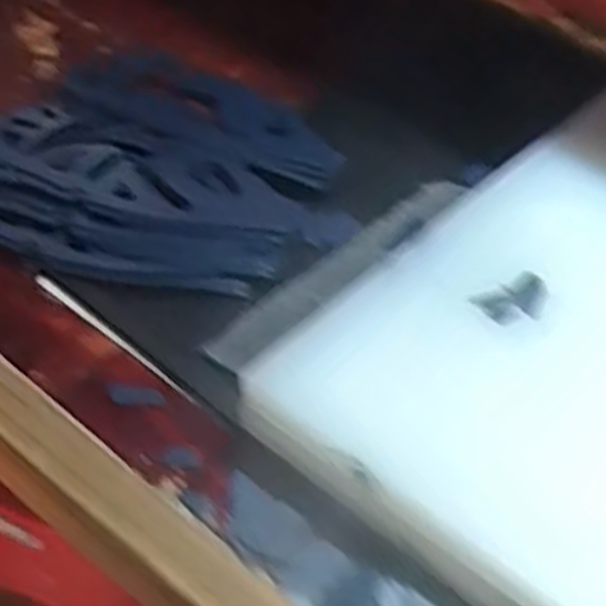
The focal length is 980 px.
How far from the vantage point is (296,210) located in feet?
2.21

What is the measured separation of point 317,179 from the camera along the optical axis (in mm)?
731

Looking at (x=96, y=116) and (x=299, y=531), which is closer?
(x=299, y=531)

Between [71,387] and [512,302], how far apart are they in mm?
267

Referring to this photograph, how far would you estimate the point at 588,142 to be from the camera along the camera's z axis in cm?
69.6

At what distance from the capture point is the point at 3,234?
0.66 metres

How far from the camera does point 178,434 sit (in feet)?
1.87

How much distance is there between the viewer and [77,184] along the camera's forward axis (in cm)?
66.2

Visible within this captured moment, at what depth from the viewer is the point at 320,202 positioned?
70.7 cm

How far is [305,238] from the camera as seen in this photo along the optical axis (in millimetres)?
663

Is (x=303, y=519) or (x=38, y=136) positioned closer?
(x=303, y=519)

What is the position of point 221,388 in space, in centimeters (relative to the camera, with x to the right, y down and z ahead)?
(-4.9, 5.2, 59.2)

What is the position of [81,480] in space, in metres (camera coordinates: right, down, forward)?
(-0.118, 0.095, 0.520)

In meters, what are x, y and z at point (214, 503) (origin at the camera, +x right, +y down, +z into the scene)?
(-0.049, 0.112, 0.541)

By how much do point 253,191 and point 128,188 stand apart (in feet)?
0.27

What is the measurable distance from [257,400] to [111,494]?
92mm

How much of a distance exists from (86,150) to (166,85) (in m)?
0.10

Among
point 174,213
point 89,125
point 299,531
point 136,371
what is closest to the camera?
point 299,531

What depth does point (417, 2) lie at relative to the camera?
101.1 centimetres

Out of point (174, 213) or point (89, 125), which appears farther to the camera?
point (89, 125)

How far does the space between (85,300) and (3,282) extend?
0.168 ft

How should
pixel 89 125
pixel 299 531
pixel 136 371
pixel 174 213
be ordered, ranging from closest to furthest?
pixel 299 531, pixel 136 371, pixel 174 213, pixel 89 125
